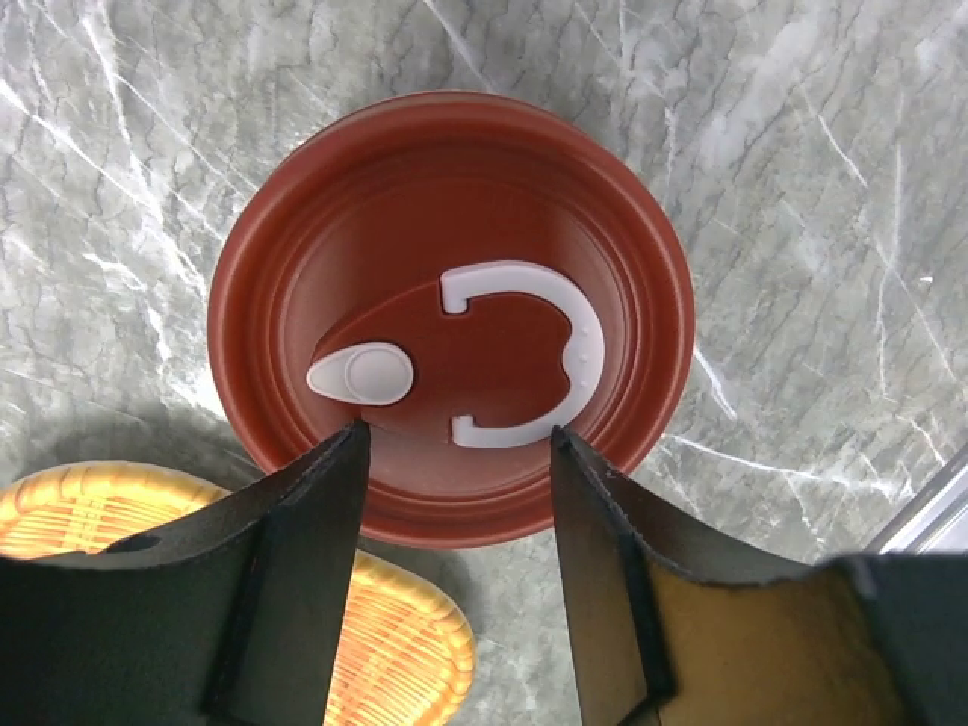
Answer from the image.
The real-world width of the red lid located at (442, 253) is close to 11.1 cm.
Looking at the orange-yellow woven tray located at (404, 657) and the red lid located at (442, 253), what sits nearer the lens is the red lid.
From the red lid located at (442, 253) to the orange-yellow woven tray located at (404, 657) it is 19.6 cm.
